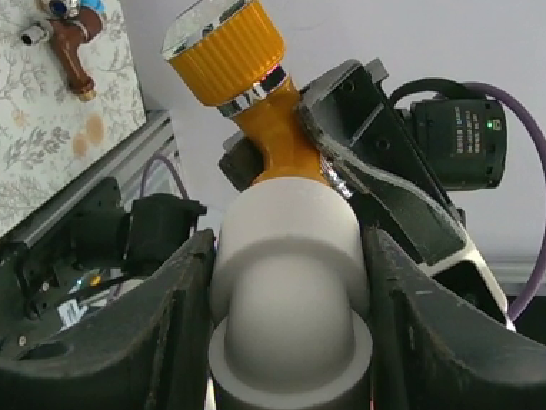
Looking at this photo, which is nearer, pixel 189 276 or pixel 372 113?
pixel 189 276

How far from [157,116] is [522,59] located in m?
0.54

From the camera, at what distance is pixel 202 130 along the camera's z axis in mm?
907

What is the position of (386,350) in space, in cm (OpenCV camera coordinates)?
(2.0, 2.5, 9.7)

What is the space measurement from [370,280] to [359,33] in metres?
0.70

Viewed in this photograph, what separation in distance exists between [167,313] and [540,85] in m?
0.79

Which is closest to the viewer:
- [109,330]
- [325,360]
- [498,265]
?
[109,330]

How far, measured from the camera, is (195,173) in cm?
95.2

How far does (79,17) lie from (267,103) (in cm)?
49.1

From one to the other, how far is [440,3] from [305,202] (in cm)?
69.1

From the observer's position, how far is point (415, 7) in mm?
735

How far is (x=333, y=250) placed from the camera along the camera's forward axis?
11.8 cm

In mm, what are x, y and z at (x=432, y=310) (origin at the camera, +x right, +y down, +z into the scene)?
(25, 17, 88)

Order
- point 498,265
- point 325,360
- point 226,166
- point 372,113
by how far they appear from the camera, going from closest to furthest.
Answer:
1. point 325,360
2. point 226,166
3. point 372,113
4. point 498,265

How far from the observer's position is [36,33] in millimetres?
554

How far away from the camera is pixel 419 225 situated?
0.802 feet

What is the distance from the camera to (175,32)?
7.48 inches

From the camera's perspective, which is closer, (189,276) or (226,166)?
(189,276)

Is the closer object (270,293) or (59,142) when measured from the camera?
(270,293)

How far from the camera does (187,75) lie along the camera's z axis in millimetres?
187

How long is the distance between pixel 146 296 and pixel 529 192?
855 millimetres

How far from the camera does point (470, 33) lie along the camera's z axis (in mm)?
738

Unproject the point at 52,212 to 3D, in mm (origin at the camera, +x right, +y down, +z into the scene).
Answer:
(-234, 7, 606)
